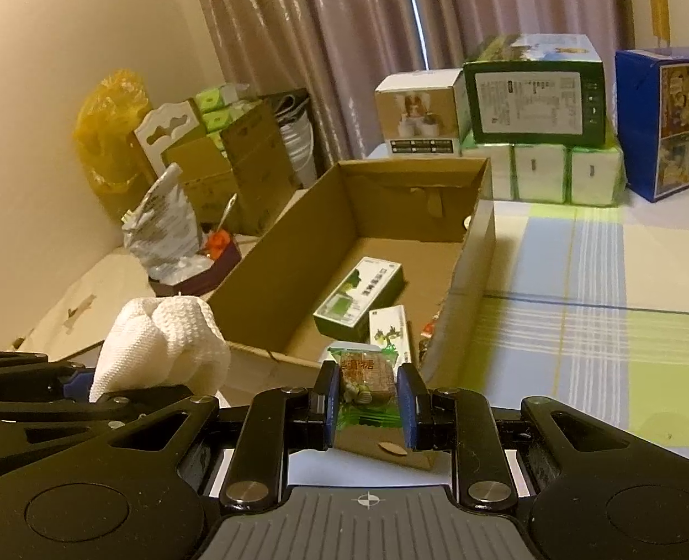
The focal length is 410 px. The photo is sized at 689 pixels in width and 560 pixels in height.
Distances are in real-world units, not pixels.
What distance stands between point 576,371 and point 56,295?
1.732 metres

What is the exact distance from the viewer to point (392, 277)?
0.500 meters

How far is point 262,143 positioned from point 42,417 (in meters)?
1.429

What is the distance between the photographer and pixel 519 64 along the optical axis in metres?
0.475

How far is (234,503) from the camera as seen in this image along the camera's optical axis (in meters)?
0.055

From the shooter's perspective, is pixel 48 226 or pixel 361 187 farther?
pixel 48 226

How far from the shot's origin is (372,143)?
180.5 centimetres

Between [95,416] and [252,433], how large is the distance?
0.098 meters

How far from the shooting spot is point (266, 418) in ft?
0.278

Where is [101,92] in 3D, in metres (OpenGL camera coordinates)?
(-0.975, 0.733, -1.313)

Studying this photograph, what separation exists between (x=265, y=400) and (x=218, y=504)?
37mm

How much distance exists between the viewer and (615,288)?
41.9 centimetres

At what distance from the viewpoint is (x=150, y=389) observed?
0.176 m

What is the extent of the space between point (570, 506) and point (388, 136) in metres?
0.690

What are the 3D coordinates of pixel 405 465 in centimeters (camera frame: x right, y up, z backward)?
(5.1, -15.9, -32.7)

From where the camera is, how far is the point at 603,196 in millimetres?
530

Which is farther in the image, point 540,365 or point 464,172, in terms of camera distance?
point 464,172

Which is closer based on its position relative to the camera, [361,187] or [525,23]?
[361,187]

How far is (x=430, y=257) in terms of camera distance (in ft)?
1.826

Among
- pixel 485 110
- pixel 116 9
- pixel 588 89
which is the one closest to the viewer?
pixel 588 89

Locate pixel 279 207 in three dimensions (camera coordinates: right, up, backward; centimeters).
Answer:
(-24.4, 27.1, -152.3)

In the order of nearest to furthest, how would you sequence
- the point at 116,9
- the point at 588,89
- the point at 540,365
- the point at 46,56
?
the point at 540,365 < the point at 588,89 < the point at 46,56 < the point at 116,9

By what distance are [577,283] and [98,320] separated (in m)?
1.346
